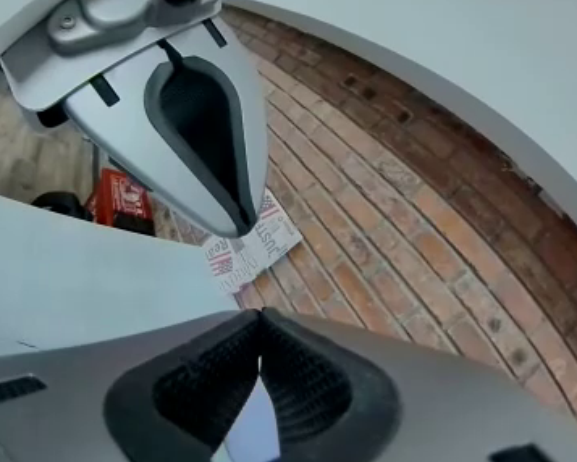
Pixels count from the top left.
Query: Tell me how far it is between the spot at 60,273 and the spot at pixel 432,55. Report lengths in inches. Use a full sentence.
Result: The spot at pixel 432,55 lies at a distance from the spot at 60,273 of about 31.7 inches.
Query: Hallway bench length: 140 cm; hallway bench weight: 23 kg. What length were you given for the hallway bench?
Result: The hallway bench is 140 cm long.
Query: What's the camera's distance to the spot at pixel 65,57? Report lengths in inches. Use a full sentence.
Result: The spot at pixel 65,57 lies at roughly 2.7 inches from the camera.
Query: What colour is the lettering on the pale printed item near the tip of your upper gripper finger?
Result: The lettering is red.
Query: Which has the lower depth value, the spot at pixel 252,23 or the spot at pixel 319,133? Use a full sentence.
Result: Out of the spot at pixel 252,23 and the spot at pixel 319,133, closest to the camera is the spot at pixel 319,133.
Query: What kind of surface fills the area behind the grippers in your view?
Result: It is a brick surface with rows of mortar lines.
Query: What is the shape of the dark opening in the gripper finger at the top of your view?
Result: A teardrop shape
